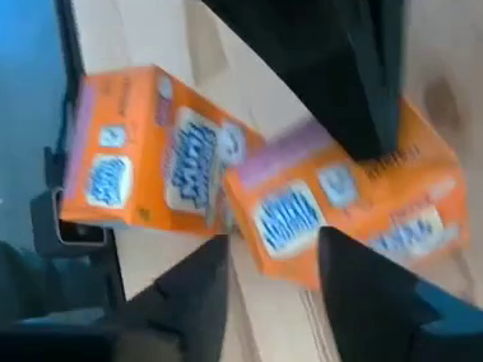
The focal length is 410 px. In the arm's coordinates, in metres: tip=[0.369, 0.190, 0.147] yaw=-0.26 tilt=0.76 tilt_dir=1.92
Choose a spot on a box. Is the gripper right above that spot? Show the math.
Box: at (353, 218)
Going straight down, the gripper lands at: (298, 247)
Offset right in the picture ≈ 0.016 m
Offset up in the picture ≈ 0.008 m
Picture right, in the arm's axes = (cos(yaw), sin(yaw)) = (cos(-0.26), sin(-0.26)) = (0.966, -0.257)
Picture up, in the arm's axes = (-sin(yaw), cos(yaw)) = (0.257, 0.966)
Move = offset right × picture right + offset up × picture up = 0.016 × (0.966, -0.257) + 0.008 × (0.257, 0.966) = (0.018, 0.004) m
Goal = tip + move = (0.369, 0.190) + (0.018, 0.004) = (0.387, 0.194) m
Distance to move = √(0.018² + 0.004²) = 0.018 m
Lined up (within 0.02 m)? 0.018 < 0.02, so yes
